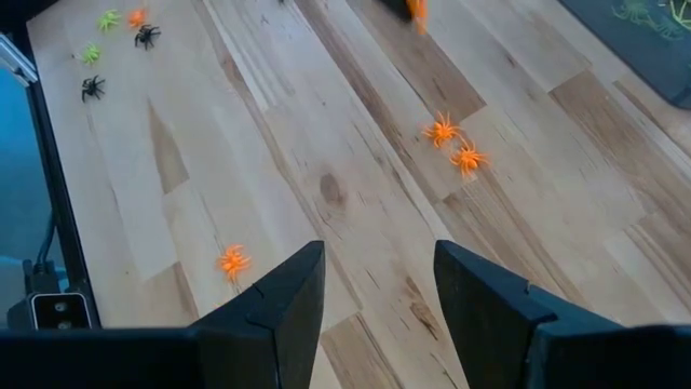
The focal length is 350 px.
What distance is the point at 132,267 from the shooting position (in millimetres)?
333

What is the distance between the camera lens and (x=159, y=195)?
34.9cm

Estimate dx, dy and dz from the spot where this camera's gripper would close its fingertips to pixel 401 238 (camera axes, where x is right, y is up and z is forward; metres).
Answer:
(0.030, -0.017, 0.176)

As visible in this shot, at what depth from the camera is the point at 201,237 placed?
0.325 metres

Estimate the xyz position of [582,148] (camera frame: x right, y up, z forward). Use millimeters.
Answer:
(182, 36, 274)

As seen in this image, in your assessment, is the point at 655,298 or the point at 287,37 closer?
the point at 655,298

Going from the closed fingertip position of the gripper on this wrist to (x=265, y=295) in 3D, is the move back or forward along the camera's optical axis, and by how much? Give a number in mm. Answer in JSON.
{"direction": "back", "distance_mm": 41}

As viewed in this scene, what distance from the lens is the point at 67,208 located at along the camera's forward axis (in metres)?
0.369

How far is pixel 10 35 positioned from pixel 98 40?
0.489 ft

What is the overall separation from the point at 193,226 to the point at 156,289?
0.066 metres

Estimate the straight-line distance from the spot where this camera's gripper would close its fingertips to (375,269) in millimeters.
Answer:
180

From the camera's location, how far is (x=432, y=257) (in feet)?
0.907

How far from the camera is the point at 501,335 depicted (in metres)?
0.068

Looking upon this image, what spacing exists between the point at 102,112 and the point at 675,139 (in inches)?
21.62

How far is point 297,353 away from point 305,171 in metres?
0.257

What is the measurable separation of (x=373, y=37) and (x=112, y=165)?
1.001 ft

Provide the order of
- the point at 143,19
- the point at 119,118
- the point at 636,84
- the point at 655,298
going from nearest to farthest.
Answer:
the point at 655,298, the point at 636,84, the point at 119,118, the point at 143,19

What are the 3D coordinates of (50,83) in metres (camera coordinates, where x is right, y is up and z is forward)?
(-0.373, 0.137, 0.428)

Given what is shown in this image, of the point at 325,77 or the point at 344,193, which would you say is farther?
the point at 325,77

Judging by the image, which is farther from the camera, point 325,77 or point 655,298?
point 325,77

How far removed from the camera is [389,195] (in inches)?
11.71

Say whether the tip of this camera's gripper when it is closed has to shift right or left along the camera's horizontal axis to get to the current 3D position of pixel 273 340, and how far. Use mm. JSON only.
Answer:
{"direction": "left", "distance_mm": 23}

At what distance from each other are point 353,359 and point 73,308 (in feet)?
0.827

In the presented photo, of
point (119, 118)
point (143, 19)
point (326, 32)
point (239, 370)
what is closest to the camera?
point (239, 370)

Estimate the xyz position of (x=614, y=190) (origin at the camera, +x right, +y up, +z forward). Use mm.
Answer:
(198, 3, 261)

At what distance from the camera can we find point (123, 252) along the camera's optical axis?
34.0 centimetres

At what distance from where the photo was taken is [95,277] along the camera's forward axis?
1.111ft
